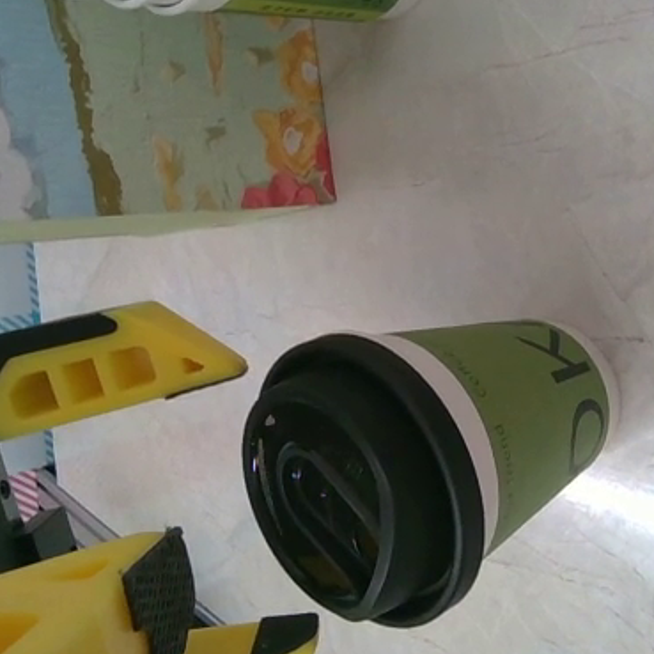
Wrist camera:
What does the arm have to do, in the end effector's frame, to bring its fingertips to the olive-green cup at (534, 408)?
Right 3.1 cm, down 5.0 cm, forward 10.9 cm.
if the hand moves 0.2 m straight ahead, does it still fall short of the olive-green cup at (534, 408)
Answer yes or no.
No.
